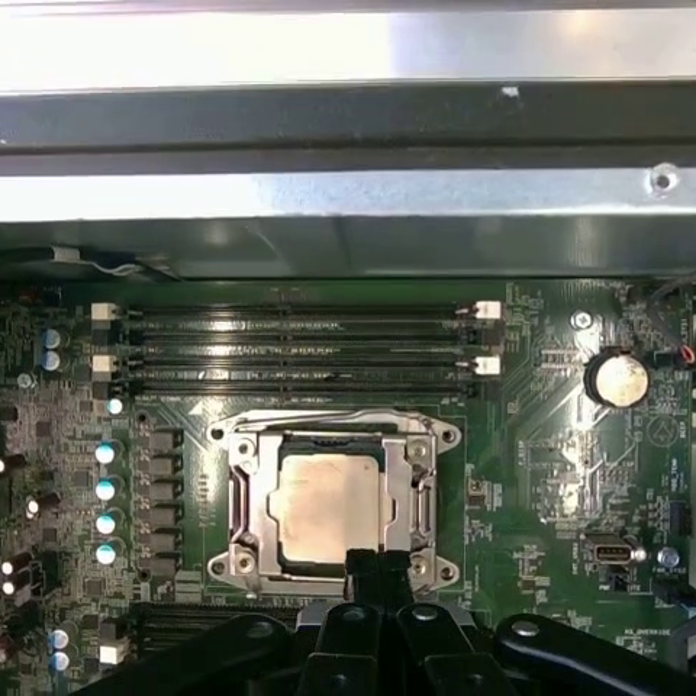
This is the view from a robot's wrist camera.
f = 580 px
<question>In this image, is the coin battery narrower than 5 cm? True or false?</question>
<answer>true</answer>
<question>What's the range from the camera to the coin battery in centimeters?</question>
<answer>about 22.2 cm</answer>
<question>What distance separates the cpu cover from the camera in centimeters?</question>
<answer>about 23.2 cm</answer>
